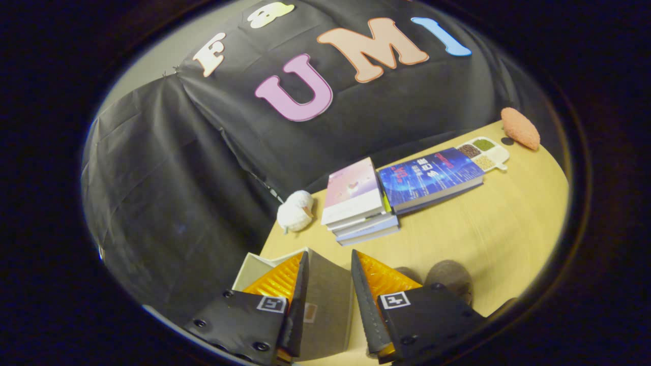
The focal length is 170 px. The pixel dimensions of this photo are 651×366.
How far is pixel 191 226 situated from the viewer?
20.06 inches

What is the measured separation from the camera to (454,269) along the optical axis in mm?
202

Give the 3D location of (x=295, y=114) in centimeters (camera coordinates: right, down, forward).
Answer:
(-15.3, -38.6, 66.7)

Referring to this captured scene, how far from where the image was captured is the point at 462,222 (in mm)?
266

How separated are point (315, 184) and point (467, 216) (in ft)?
2.380

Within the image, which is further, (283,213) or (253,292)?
(283,213)

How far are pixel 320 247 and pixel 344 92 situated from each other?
67.0 cm

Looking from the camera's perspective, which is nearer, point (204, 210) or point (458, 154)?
point (458, 154)

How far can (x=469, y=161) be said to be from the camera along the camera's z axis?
0.332 metres

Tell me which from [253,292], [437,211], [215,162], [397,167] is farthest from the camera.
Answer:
[215,162]

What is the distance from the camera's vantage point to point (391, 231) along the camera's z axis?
364 mm

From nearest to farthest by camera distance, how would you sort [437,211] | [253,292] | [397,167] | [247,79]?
1. [253,292]
2. [437,211]
3. [397,167]
4. [247,79]

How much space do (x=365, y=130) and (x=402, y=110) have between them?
0.650ft

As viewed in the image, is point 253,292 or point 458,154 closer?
point 253,292

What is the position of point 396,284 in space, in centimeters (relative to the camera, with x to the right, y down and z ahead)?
(4.1, 6.7, 8.1)

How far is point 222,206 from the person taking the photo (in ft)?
2.196

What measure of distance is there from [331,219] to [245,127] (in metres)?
0.716

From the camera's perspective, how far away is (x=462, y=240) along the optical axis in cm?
24.0

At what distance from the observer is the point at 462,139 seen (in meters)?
0.455

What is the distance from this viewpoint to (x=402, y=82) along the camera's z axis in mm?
501

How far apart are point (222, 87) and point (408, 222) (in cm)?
106.3

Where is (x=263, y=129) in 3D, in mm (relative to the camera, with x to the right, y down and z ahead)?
(-329, -342, 728)

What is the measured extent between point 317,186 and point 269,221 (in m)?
0.344
